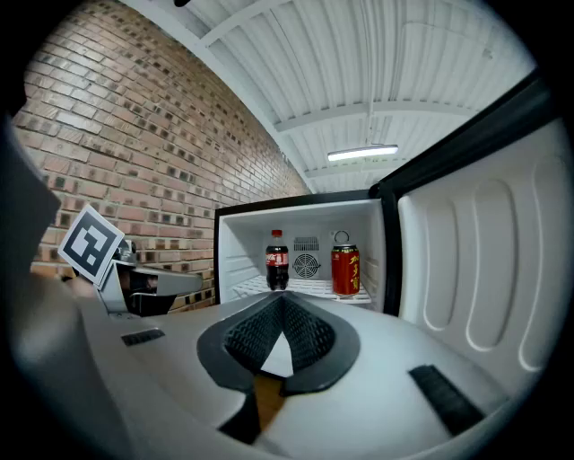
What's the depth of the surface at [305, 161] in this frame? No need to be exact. I'd estimate 262 centimetres.
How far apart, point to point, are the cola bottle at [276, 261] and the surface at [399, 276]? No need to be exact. Close to 26 centimetres.
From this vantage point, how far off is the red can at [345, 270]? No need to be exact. Close to 27 centimetres.
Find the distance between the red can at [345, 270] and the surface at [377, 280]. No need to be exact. That's roughly 7 centimetres.
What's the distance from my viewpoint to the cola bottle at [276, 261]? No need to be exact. Somewhere near 34 centimetres.
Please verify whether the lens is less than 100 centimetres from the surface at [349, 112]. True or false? False.
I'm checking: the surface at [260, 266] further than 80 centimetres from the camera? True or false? False.
